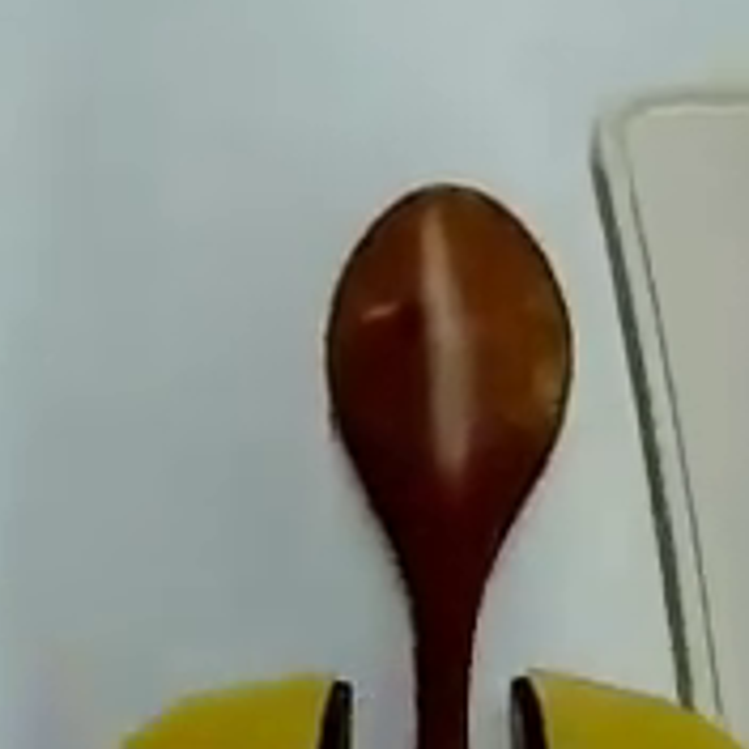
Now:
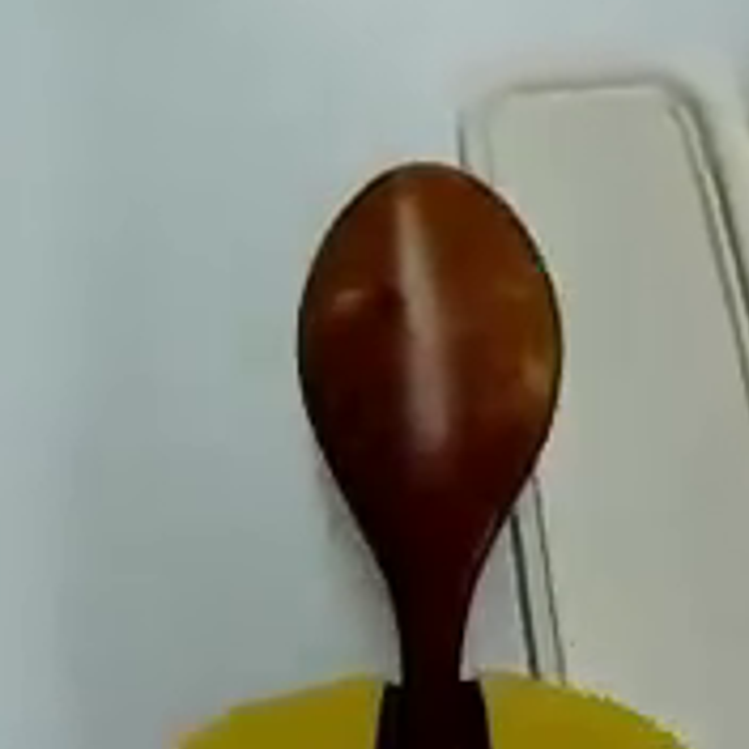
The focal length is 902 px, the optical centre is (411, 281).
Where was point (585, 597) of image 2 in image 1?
[745, 655]
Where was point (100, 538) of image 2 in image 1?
[184, 599]
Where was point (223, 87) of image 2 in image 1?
[316, 75]
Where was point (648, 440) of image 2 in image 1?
out of view
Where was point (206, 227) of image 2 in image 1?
[304, 234]
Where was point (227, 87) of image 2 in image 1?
[321, 75]
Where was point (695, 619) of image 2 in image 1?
out of view
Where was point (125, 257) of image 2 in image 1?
[208, 267]
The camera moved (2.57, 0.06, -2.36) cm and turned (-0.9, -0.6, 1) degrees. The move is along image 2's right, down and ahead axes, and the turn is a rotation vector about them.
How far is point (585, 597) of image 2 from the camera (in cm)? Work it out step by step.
In image 1: (745, 655)
Lens distortion: too large to triangulate
Depth ≈ 15.6 cm
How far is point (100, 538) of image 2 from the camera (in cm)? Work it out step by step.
In image 1: (184, 599)
Lens distortion: too large to triangulate
Depth ≈ 16.2 cm
